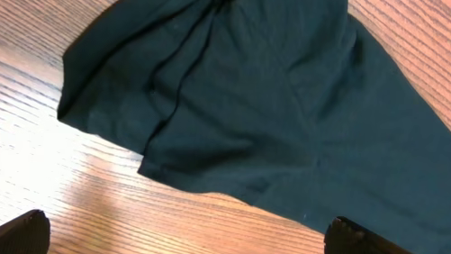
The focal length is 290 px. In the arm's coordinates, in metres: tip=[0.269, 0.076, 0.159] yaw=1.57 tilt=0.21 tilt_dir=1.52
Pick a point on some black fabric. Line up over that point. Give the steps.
Black fabric: pixel (230, 77)
Going straight down, the gripper lands at: (148, 76)
Error right in the image ≈ 0.068 m
Error up in the image ≈ -0.003 m
Image right, in the arm's axes = (cos(yaw), sin(yaw)) = (cos(1.57), sin(1.57)) = (0.001, 1.000)
Image up, in the arm's axes = (-sin(yaw), cos(yaw)) = (-1.000, 0.001)
Move = error right · image right + error up · image up = 0.068 · (0.001, 1.000) + (-0.003) · (-1.000, 0.001) = (0.003, 0.068) m
New position = tip + move = (0.269, 0.076) + (0.003, 0.068) = (0.272, 0.144) m
Length of the move = √(0.003² + 0.068²) = 0.068 m
Lined up to begin with (within 0.02 m)? 0.068 ≥ 0.02, so no
